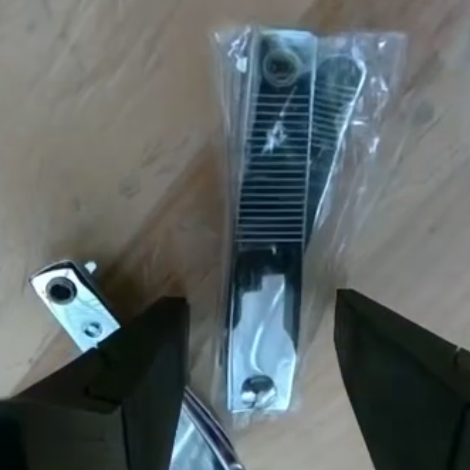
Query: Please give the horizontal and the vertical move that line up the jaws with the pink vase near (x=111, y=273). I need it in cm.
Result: not found
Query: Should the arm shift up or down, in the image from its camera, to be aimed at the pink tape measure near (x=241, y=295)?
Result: not in view
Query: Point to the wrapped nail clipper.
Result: (x=277, y=206)
